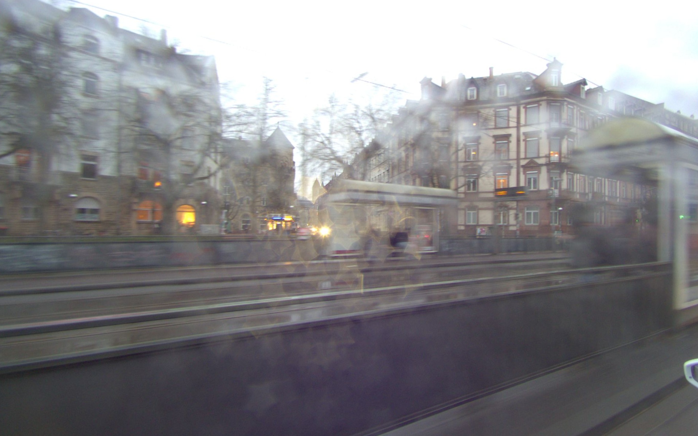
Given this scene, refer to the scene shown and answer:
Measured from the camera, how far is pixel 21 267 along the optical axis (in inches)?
341

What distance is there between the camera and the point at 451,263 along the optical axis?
43.6ft

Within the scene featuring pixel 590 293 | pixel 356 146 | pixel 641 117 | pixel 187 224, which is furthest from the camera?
pixel 187 224

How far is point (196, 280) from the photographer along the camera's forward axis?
8.89 m

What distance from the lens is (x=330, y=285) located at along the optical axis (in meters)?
12.8

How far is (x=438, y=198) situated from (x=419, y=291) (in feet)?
12.5

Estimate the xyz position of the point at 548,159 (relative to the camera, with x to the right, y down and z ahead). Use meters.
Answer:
(21.62, -6.12, 38.89)

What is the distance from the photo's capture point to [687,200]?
16.6 ft

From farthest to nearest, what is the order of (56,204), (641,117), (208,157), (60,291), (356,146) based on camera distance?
(208,157)
(56,204)
(356,146)
(60,291)
(641,117)

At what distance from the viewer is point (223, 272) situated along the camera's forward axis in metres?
9.41

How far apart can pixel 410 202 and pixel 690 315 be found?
1031 centimetres

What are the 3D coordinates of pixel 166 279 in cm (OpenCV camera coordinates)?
(-434, 141, 859)

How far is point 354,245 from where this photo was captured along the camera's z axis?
44.3 feet

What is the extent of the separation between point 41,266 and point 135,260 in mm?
1959

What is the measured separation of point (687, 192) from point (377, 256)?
30.7 ft

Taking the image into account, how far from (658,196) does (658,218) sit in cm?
29

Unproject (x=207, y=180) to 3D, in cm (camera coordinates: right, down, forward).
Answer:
(-1609, -413, 4130)

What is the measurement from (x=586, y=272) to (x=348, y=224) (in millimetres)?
9565

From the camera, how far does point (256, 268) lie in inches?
416

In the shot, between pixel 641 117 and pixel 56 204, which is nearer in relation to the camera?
pixel 641 117

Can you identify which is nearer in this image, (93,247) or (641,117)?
(641,117)

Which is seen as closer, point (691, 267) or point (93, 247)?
point (691, 267)

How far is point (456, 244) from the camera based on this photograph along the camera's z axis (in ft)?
54.4
